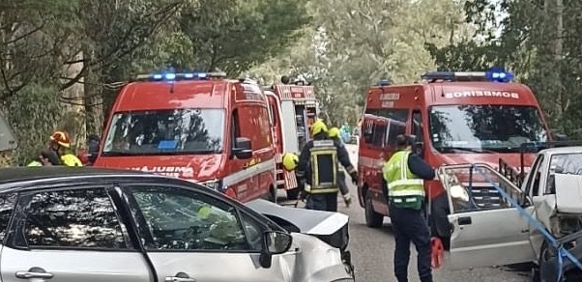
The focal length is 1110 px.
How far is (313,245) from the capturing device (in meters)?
7.54

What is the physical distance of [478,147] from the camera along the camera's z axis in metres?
15.8

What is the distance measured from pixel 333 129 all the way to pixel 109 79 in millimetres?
13464

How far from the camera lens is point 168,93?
14888 mm

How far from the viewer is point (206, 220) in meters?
6.98

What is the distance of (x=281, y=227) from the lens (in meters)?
7.53

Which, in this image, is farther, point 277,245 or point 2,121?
point 2,121

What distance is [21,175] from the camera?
21.5 ft

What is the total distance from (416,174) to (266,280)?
4912 millimetres

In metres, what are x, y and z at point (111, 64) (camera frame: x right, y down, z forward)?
(-4.40, -1.88, 27.48)

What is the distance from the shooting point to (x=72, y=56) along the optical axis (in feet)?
75.8

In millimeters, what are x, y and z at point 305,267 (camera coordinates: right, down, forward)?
(100, 837, 7375)

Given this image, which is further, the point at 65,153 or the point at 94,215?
the point at 65,153

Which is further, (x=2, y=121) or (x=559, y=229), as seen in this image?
(x=2, y=121)

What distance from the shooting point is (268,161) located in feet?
56.8

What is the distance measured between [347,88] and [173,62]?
1807 inches

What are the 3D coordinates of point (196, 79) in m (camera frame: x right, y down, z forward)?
(-1.31, -0.85, 15.52)

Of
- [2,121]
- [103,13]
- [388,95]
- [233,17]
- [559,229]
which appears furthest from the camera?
[233,17]

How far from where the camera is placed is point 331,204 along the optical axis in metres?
14.9

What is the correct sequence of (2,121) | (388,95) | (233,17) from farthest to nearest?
1. (233,17)
2. (388,95)
3. (2,121)

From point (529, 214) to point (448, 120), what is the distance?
179 inches

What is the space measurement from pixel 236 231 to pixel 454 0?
68.1 meters

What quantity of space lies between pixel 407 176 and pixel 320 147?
312 cm
